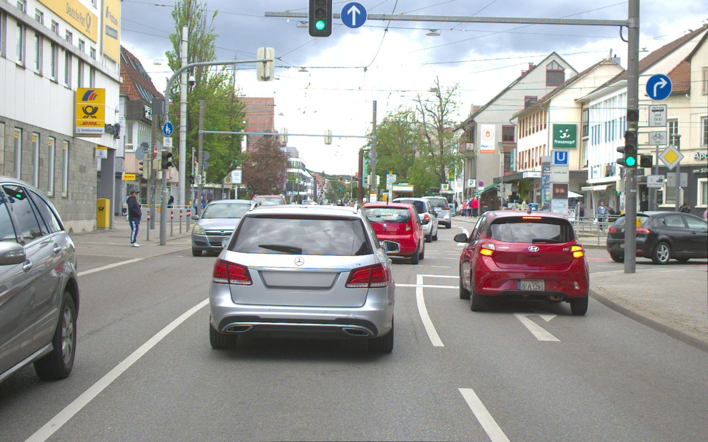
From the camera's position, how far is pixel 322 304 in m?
11.4

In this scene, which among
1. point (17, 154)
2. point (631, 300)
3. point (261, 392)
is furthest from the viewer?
point (17, 154)

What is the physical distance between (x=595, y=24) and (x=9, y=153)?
639 inches

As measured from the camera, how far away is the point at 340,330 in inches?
447

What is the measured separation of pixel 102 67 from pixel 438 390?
128 feet

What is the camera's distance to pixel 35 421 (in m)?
8.55

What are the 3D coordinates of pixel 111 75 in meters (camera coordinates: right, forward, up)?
(-9.42, 49.47, 5.48)

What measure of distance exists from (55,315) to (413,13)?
19184 mm

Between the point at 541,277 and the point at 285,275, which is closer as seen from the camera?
the point at 285,275

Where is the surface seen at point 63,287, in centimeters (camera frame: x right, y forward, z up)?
(-227, 995, -56)

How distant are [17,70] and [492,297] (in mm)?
21117

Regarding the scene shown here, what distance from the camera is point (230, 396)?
9.78m

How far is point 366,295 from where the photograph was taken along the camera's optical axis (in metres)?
11.4

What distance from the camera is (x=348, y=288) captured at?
11.4 metres

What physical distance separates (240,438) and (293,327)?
3192 millimetres

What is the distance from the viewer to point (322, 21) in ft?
89.6

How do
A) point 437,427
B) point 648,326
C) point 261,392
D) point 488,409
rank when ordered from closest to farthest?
1. point 437,427
2. point 488,409
3. point 261,392
4. point 648,326

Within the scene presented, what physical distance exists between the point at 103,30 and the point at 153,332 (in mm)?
34705

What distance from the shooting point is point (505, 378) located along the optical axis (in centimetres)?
1133

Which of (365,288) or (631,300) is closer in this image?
(365,288)

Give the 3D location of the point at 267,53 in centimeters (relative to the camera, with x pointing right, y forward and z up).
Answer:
(-254, 3810, 490)

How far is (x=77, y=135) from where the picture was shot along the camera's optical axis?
4328cm

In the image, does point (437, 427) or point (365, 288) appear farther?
point (365, 288)
